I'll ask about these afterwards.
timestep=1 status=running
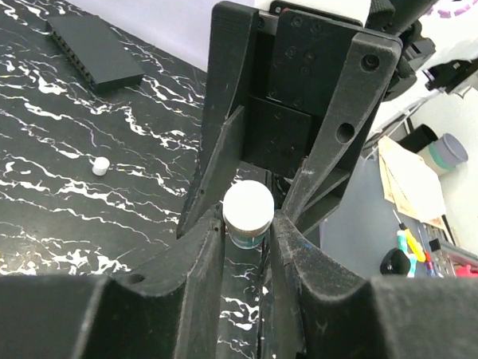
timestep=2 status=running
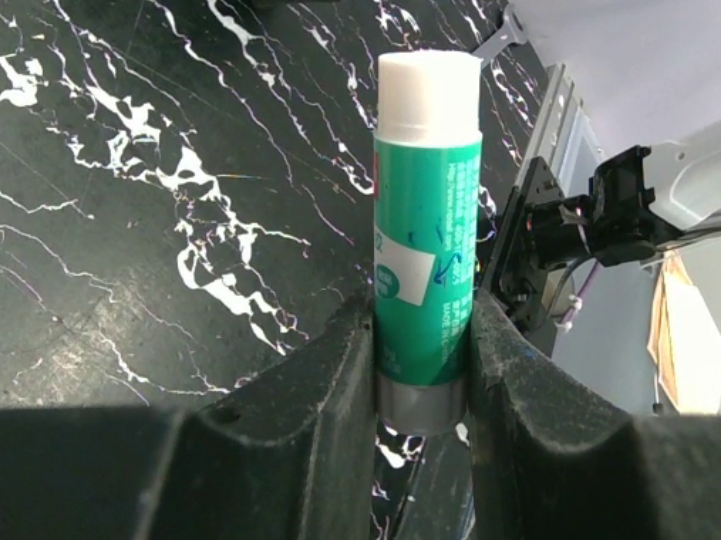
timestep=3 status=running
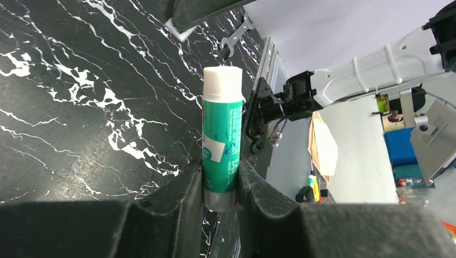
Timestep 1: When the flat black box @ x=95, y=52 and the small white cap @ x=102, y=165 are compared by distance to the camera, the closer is the small white cap.
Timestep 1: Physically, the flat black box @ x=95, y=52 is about 17cm in length.
